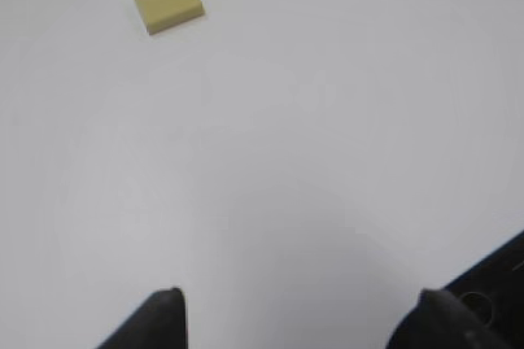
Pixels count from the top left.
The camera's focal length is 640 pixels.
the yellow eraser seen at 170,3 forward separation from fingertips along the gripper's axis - 24.3 cm.
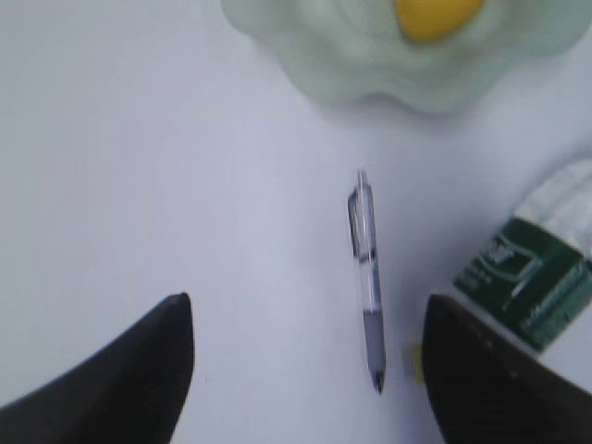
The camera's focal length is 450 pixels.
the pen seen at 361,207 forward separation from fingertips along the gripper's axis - 16.9 cm.
